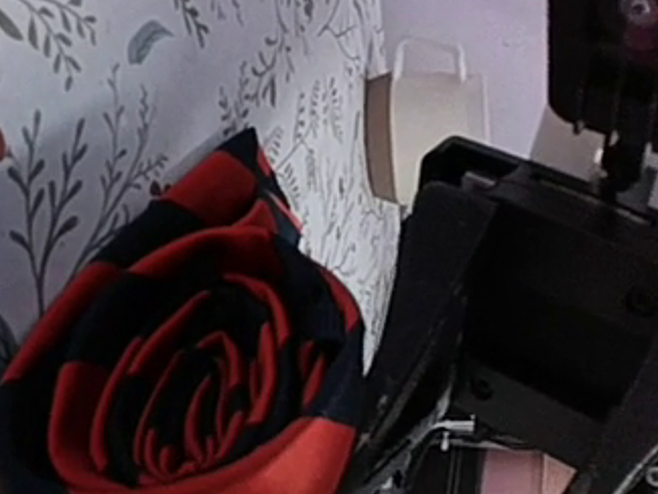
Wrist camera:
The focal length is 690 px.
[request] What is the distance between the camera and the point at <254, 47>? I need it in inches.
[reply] 9
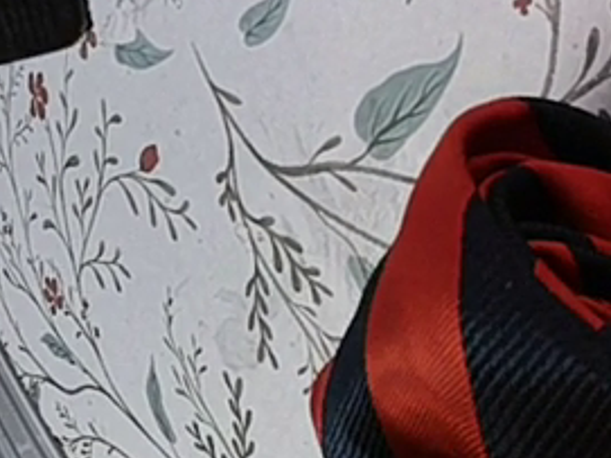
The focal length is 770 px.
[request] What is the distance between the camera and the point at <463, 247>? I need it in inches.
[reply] 4
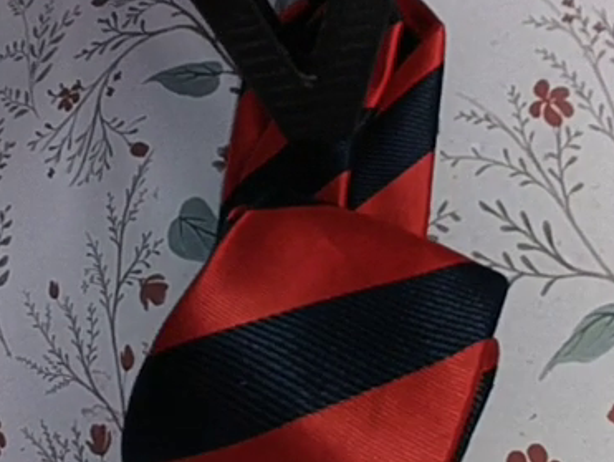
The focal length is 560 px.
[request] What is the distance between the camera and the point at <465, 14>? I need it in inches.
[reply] 7
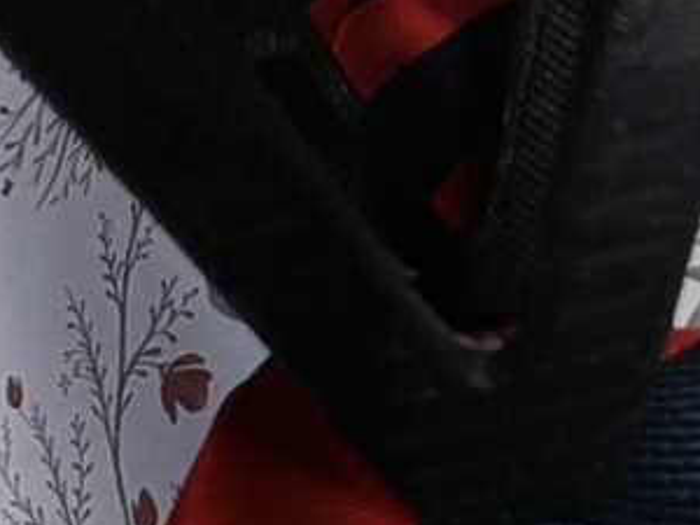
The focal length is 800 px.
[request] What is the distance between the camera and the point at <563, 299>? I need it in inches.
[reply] 2
